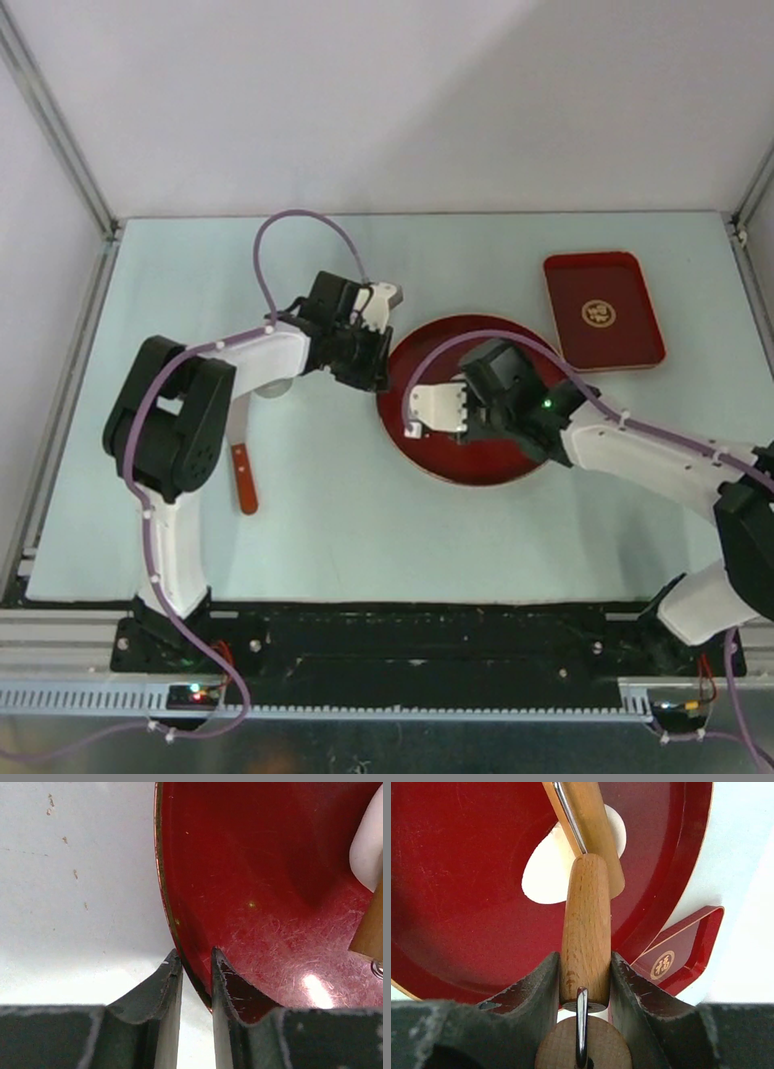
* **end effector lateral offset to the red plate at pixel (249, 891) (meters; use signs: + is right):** 0.027
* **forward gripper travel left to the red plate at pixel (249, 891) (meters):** 0.027
